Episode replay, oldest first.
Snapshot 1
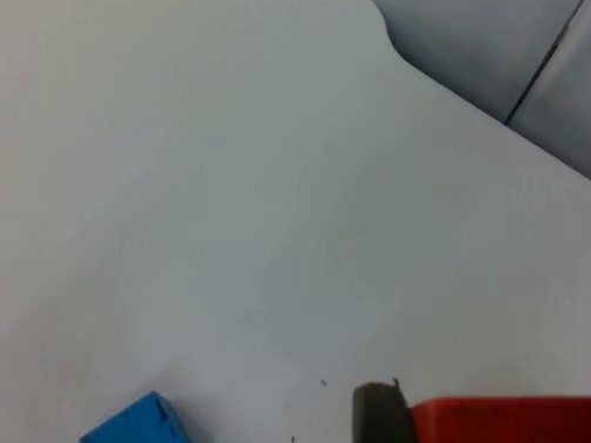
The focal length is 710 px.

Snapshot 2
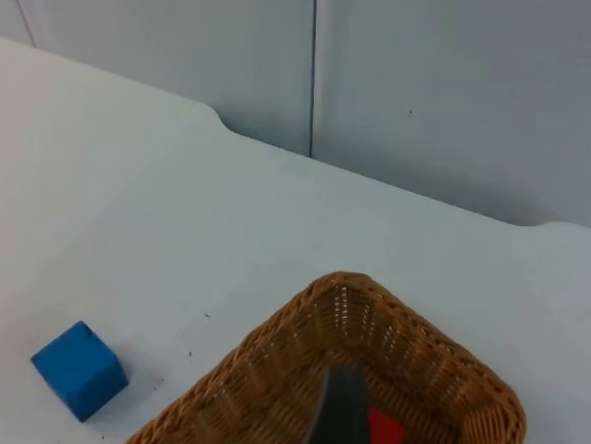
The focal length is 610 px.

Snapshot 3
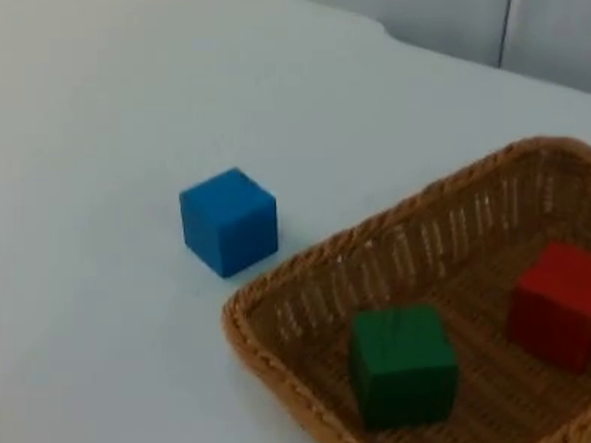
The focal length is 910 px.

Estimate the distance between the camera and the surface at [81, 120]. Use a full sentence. From where the picture was taken, the surface at [81, 120] is about 79.6cm away.
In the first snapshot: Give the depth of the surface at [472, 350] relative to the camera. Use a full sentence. Measured from the camera, the surface at [472, 350] is 46.5cm away.
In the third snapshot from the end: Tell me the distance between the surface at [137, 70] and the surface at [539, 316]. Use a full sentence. The straight-line distance between the surface at [137, 70] and the surface at [539, 316] is 33.4cm.
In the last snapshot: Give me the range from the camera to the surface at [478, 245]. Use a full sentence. The distance from the camera to the surface at [478, 245] is 62.8cm.
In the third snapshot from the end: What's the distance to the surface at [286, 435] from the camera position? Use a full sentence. Measured from the camera, the surface at [286, 435] is 44.5cm away.
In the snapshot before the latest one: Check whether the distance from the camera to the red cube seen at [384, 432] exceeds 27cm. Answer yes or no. yes
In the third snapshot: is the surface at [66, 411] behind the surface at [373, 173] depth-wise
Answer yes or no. no
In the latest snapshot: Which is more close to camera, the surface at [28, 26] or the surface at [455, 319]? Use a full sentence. Looking at the surface at [28, 26] and the surface at [455, 319], what sits nearer the lens is the surface at [455, 319].
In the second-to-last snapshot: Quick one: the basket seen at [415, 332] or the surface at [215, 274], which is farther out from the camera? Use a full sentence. Looking at the surface at [215, 274] and the basket seen at [415, 332], the one further back is the surface at [215, 274].
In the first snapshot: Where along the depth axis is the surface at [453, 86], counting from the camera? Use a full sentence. From the lens, the surface at [453, 86] is about 58.3cm away.
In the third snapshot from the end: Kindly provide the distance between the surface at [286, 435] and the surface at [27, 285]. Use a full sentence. The distance from the surface at [286, 435] to the surface at [27, 285] is 19.9cm.
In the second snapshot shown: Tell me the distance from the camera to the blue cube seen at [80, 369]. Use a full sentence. The blue cube seen at [80, 369] has a depth from the camera of 47.9cm.
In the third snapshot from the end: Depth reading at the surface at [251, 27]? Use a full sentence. The depth at the surface at [251, 27] is 54.8cm.
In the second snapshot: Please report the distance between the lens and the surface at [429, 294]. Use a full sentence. Seen from the camera, the surface at [429, 294] lies at a depth of 58.1cm.
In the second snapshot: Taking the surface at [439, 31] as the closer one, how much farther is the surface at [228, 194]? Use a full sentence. Along the optical axis, the surface at [228, 194] is offset behind the surface at [439, 31] by 11.2cm.
